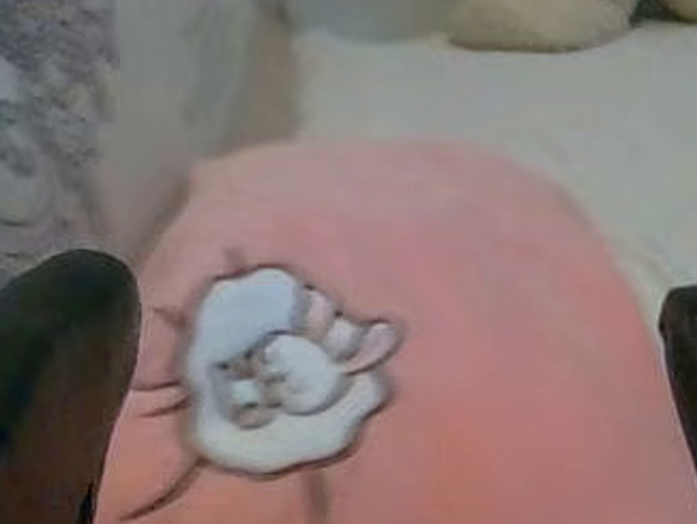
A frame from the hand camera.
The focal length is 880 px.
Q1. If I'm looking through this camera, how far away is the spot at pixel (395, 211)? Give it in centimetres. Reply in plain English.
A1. The depth of the spot at pixel (395, 211) is 38.7 cm.

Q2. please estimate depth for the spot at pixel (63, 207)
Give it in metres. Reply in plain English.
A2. The camera sees the spot at pixel (63, 207) at a depth of 0.357 m.

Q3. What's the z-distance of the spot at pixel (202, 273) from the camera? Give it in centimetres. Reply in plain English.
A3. The camera sees the spot at pixel (202, 273) at a depth of 32.0 cm.

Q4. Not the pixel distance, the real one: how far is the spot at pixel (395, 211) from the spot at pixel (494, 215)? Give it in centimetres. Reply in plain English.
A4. The Euclidean distance from the spot at pixel (395, 211) to the spot at pixel (494, 215) measures 5.5 cm.

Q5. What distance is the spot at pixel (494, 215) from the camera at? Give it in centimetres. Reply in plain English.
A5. The camera is separated from the spot at pixel (494, 215) by 41.4 cm.

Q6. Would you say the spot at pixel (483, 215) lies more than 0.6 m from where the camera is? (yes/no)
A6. no

